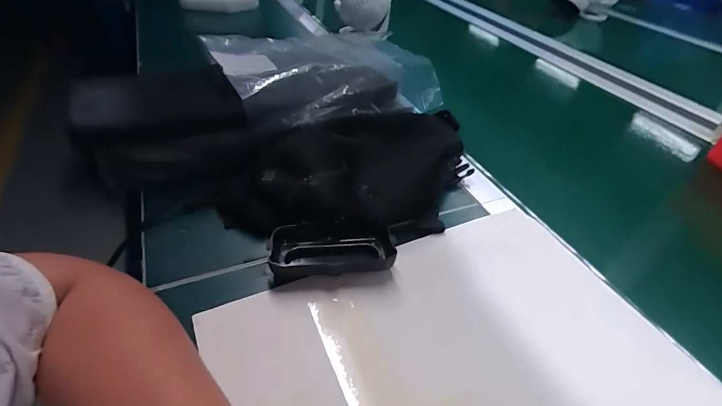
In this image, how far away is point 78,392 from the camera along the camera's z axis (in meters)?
0.228

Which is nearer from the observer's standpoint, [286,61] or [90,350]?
[90,350]

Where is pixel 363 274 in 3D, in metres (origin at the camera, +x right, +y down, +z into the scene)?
(0.003, 0.063, 0.346)

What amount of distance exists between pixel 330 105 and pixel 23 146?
1.479ft

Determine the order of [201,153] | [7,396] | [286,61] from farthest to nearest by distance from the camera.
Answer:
[286,61]
[201,153]
[7,396]

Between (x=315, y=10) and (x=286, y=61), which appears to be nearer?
(x=286, y=61)

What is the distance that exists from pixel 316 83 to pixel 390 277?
0.236m

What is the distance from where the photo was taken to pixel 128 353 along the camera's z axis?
24.6 cm

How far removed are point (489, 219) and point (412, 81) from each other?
0.666ft

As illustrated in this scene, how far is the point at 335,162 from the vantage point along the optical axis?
17.57 inches

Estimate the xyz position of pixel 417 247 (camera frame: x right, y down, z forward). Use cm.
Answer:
(5.6, 4.4, 38.7)

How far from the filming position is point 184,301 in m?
0.322

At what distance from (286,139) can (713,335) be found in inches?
28.32

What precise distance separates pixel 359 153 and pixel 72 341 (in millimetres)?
309

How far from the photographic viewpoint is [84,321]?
0.825 ft

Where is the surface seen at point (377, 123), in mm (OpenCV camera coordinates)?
(21, -98, 486)

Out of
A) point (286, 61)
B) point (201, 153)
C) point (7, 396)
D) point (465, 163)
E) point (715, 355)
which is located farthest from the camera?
point (715, 355)

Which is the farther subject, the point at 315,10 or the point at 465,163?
the point at 315,10

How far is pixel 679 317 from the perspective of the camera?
65.4cm

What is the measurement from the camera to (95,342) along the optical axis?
246 millimetres

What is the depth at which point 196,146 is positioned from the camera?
42.8cm

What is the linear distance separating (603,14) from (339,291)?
1.237m

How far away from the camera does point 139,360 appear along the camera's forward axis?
243 millimetres
